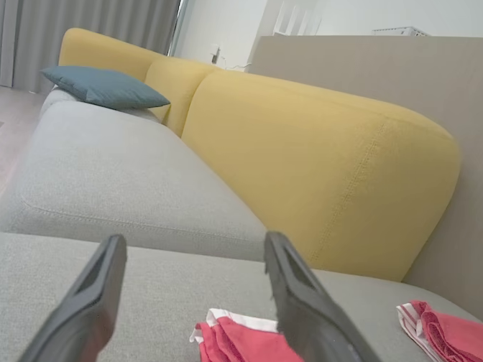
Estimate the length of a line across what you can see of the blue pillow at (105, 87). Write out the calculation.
Physical size ≈ 65.1 cm
Opposite edges: (41, 72), (168, 103)
Apparent size = √((168 − 41)² + (103 − 72)²) = 131 px
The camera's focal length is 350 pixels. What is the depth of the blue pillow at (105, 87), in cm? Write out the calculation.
Distance from the camera = focal length × physical size / apparent size = 350 × 65.1 / 131 = 173.9 cm
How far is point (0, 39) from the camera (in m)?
3.125
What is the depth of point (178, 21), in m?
3.471
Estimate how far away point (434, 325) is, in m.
0.424
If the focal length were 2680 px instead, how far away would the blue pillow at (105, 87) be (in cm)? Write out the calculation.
Distance from the camera = focal length × physical size / apparent size = 2680 × 65.1 / 131 = 1331.8 cm
